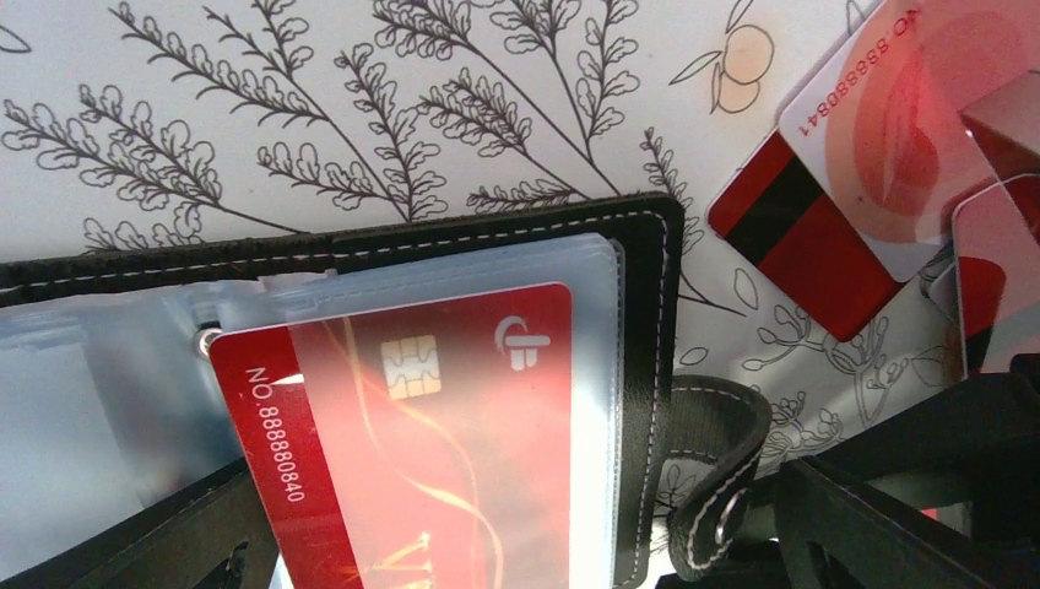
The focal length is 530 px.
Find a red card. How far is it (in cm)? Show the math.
Pixel: (399, 404)
Endpoints: (242, 441), (569, 435)
Span in the image = √((569 − 242)² + (441 − 435)²) = 327 px
Actual span ≈ 5.4 cm
Distance = focal length × actual span / span in the image = 530 × 5.4 / 327 = 8.8 cm
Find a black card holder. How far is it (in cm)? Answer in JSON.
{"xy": [637, 221], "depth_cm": 9.1}
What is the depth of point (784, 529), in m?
0.092
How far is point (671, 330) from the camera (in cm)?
10.3
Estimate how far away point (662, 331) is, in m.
0.101
